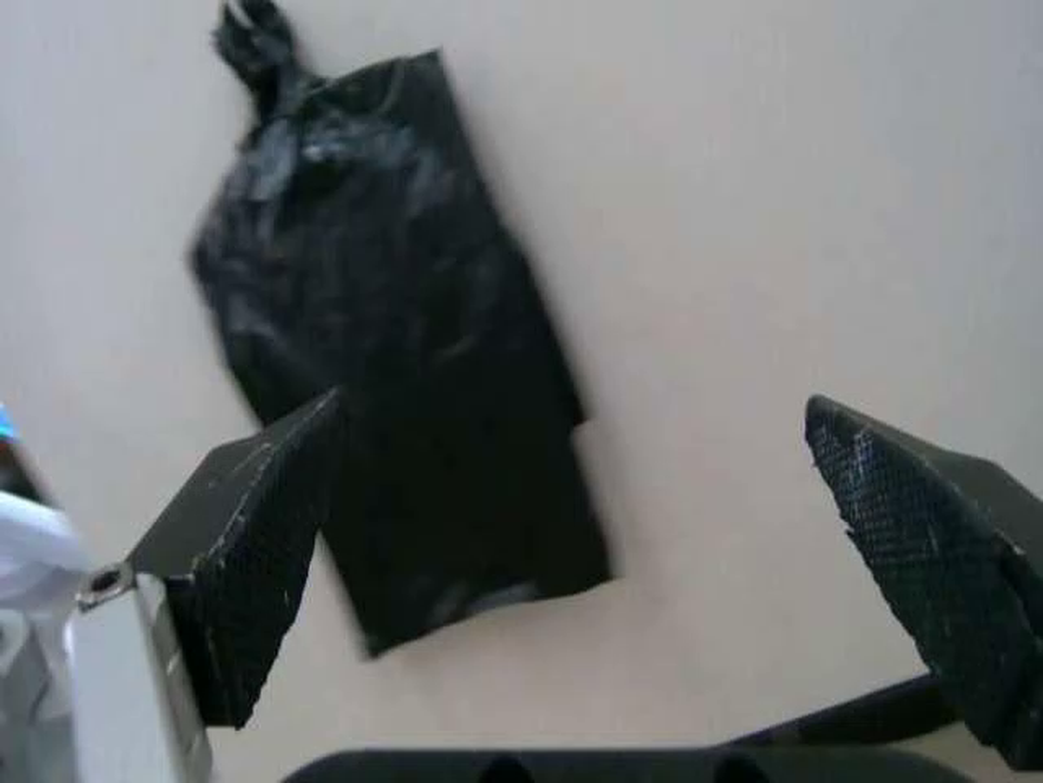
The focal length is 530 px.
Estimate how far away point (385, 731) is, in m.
0.698
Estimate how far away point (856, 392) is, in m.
0.486
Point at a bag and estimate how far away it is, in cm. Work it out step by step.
Location: (391, 376)
Opposite edges: (230, 368), (522, 249)
Size in pixels = sqrt((522 - 230)^2 + (368 - 249)^2) = 315 px
Real size ≈ 32.2 cm
Distance = focal length * real size / size in pixels = 530 * 32.2 / 315 = 54.2 cm
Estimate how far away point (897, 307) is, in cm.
46.3
